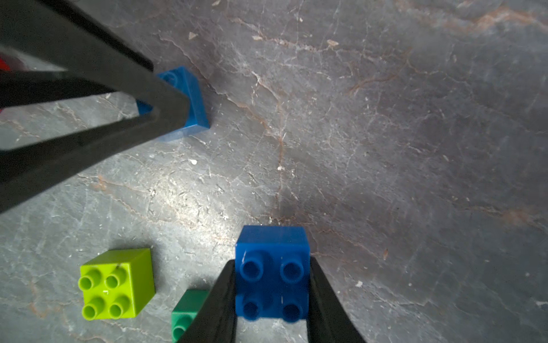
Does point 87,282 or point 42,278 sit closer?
point 87,282

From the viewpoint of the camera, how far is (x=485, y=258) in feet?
0.397

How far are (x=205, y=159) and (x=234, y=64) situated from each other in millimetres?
60

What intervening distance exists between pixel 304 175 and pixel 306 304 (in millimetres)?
66

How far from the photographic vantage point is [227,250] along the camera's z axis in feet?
0.423

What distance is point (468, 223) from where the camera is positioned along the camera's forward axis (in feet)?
0.395

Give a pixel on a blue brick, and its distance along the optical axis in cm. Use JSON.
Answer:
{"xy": [273, 242], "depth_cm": 8.2}

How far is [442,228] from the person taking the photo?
12.1 centimetres

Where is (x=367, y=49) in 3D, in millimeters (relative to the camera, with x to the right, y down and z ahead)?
(60, -67, 118)

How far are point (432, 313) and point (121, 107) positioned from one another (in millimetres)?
240

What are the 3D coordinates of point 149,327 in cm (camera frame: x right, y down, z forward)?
(-8.5, 10.5, 13.5)

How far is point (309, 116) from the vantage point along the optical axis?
122 millimetres

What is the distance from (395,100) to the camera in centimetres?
11.9

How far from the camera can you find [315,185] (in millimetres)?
124

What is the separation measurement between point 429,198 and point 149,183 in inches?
7.19

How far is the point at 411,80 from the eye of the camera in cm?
11.8

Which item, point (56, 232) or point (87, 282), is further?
point (56, 232)
